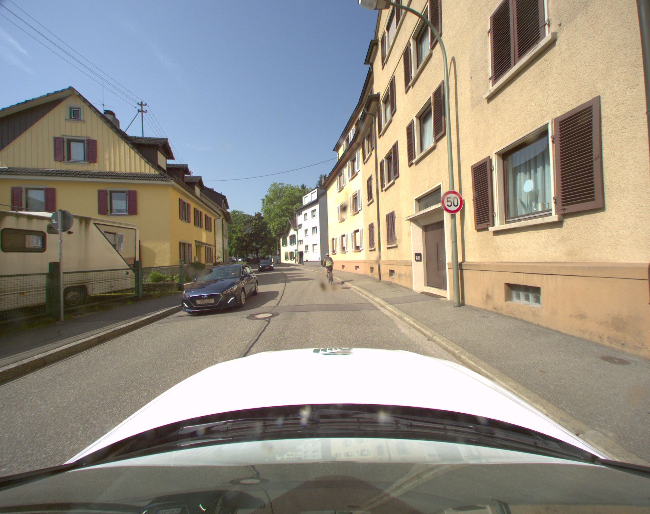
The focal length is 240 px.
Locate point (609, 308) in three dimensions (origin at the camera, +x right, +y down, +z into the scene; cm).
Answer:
(372, 69, 323)

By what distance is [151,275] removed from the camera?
1253cm

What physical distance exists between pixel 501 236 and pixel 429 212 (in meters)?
3.09

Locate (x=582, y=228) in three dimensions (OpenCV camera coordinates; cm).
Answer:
(374, -40, 360)

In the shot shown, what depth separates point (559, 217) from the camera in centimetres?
388

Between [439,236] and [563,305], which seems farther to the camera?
[439,236]

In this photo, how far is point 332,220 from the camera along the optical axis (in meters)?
25.8

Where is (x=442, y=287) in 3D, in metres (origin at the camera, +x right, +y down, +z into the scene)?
(3.70, 1.02, 7.93)

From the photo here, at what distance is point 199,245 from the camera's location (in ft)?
58.4

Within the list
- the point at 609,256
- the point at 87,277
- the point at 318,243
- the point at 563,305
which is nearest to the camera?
the point at 609,256

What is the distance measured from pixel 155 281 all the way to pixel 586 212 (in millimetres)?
15865

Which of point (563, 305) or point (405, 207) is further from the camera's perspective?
point (405, 207)

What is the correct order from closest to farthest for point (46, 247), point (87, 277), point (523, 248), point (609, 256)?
point (609, 256) < point (523, 248) < point (46, 247) < point (87, 277)

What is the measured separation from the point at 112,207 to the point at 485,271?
17.3 m

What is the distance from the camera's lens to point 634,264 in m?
2.95

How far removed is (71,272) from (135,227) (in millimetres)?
4295

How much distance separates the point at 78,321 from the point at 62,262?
1.61m

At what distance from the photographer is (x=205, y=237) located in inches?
795

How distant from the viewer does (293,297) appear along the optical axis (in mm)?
9403

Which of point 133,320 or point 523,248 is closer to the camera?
point 523,248

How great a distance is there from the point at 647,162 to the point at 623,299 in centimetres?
163

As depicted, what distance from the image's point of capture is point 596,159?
3.34 metres

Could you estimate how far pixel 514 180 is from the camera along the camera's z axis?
17.1 ft
